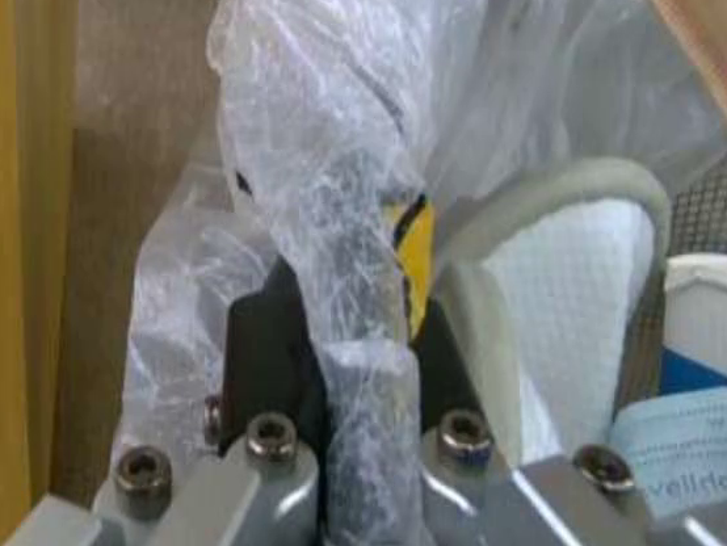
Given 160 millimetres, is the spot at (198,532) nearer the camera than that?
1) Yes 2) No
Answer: 1
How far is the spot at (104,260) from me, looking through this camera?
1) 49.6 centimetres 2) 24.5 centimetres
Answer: 1
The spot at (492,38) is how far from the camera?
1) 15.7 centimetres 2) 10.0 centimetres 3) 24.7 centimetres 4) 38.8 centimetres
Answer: 1
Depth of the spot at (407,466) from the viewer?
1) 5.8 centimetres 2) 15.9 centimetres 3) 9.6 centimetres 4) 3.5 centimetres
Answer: 3
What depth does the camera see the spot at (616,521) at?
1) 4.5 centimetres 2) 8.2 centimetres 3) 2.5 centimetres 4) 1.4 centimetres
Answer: 2
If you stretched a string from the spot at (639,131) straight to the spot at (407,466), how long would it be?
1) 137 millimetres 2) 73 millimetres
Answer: 1
